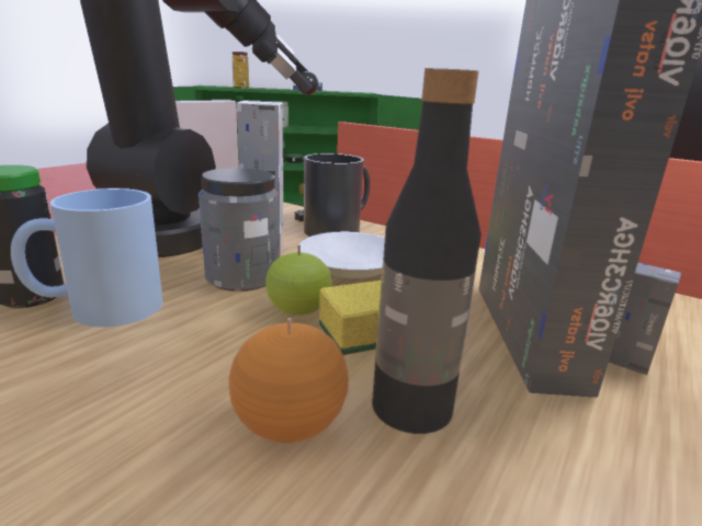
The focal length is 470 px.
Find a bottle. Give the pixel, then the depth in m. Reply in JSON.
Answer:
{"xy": [429, 265], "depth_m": 0.274}

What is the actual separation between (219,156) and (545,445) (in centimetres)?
185.0

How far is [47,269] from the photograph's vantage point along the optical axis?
455mm

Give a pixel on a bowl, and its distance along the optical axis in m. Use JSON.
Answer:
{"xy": [348, 253], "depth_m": 0.622}

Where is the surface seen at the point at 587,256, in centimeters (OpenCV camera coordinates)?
(16.3, -0.4, 32.3)

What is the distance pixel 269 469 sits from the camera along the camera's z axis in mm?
285

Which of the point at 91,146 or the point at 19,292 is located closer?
the point at 19,292

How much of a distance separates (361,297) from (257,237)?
0.459 ft

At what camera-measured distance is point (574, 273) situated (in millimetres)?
328

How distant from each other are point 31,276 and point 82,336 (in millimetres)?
73

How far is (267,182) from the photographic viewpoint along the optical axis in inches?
19.06

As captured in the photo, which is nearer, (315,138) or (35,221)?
(35,221)

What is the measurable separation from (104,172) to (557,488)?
57.7 centimetres

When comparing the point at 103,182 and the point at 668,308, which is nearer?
the point at 668,308

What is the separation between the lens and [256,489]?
0.271 metres

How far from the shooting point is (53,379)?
1.166 feet

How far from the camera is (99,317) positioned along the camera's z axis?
0.426 m

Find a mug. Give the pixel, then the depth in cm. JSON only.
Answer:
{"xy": [333, 193], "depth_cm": 65.6}

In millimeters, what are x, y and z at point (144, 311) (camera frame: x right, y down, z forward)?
(-197, 46, 445)

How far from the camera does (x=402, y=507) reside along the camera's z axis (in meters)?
0.264
